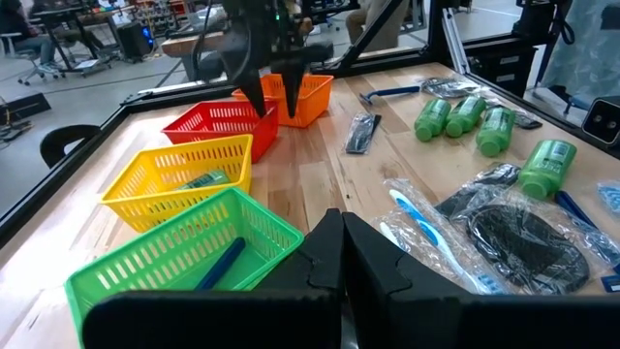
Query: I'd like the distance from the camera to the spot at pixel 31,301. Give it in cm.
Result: That's 33.2 cm.
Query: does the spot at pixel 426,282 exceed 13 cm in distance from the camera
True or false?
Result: false
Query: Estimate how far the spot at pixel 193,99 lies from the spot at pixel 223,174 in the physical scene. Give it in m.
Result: Estimated: 0.472 m.
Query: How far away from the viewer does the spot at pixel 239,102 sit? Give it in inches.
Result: Looks like 23.6 in.
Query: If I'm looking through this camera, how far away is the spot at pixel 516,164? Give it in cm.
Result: It's about 40.7 cm away.
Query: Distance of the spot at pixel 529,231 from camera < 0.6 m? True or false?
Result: true
